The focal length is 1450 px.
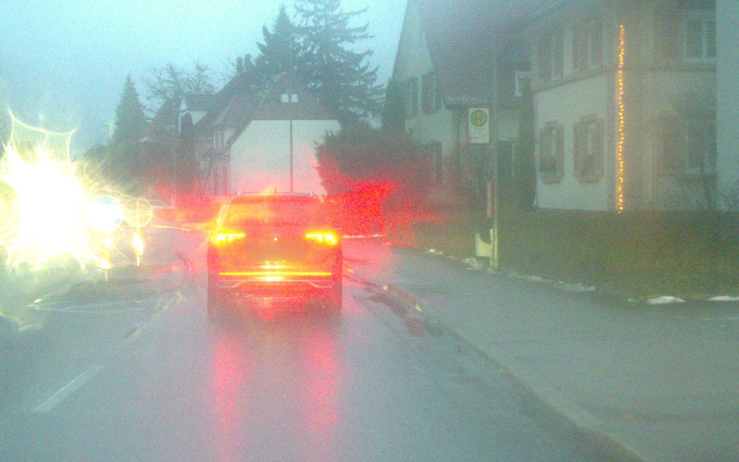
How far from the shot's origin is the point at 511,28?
5834 cm

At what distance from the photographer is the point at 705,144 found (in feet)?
119

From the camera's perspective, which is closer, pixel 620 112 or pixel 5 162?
pixel 5 162

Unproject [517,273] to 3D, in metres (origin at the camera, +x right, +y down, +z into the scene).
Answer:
(2.70, 0.77, 26.41)

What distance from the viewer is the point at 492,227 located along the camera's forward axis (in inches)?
1149

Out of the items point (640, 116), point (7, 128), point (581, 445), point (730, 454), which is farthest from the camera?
point (640, 116)

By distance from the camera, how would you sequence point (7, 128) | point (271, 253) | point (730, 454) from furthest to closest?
1. point (7, 128)
2. point (271, 253)
3. point (730, 454)

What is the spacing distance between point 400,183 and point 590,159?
1438 centimetres

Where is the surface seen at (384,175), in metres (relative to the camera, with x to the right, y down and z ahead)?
(0.52, -1.98, 52.25)

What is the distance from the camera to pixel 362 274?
18437mm

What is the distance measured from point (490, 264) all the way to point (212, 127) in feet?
25.8

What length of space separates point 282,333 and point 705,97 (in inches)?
823

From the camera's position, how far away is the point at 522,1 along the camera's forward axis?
196ft

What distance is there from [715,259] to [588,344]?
540 cm

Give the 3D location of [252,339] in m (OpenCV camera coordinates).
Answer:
(-1.48, 1.37, 18.39)

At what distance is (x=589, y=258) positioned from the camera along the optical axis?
2188 cm

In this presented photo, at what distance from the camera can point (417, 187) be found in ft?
173

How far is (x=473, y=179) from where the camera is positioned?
5551 cm

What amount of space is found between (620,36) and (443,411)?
27.2m

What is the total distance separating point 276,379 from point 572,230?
6460 millimetres

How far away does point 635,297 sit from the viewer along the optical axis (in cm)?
1912

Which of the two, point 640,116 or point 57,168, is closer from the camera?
point 57,168

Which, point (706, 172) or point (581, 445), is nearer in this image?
point (581, 445)
